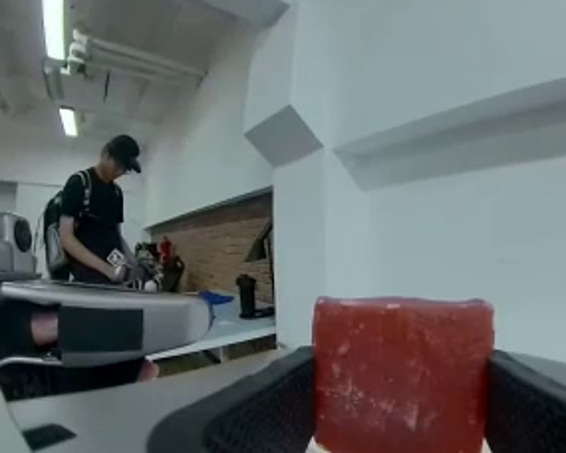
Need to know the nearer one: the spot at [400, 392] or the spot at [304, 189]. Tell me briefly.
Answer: The spot at [400, 392], it seems.
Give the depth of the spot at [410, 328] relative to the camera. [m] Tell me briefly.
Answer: Close to 0.09 metres.
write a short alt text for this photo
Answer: gripper holding a red block indoors
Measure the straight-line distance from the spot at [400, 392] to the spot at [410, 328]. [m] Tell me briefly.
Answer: Just about 0.02 metres.
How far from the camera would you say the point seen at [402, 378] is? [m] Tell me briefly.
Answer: The point seen at [402, 378] sits about 0.09 metres away.
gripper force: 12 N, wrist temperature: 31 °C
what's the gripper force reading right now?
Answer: 12 N
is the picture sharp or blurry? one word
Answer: blurry
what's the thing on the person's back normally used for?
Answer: carrying belongings
